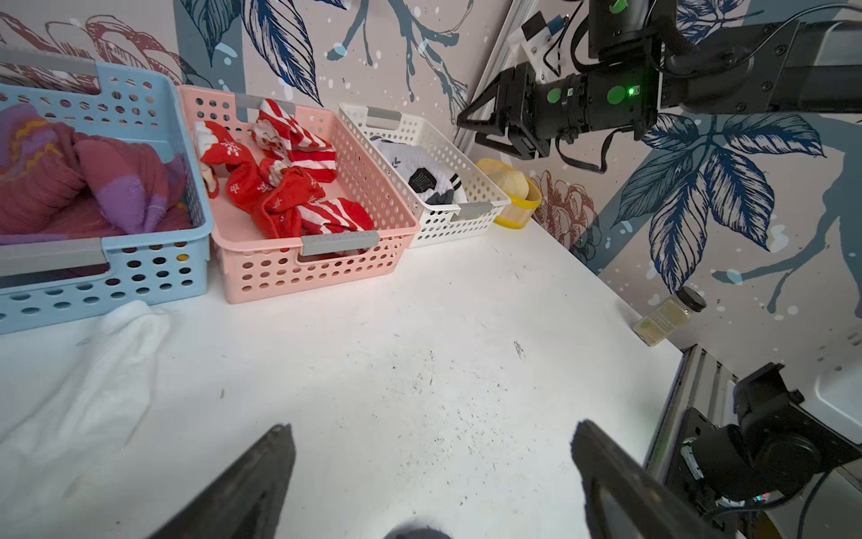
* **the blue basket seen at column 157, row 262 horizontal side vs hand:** left
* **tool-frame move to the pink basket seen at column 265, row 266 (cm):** 15.2 left, 4.1 down, 18.7 forward
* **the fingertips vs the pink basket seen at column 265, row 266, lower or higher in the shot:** lower
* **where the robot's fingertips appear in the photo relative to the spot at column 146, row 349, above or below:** below
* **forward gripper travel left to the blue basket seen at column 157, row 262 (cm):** 15.4
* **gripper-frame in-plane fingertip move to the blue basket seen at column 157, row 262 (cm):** 21.7 left, 2.1 down
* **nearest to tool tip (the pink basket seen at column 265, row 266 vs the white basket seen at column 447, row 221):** pink basket
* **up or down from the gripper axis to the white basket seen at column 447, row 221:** down
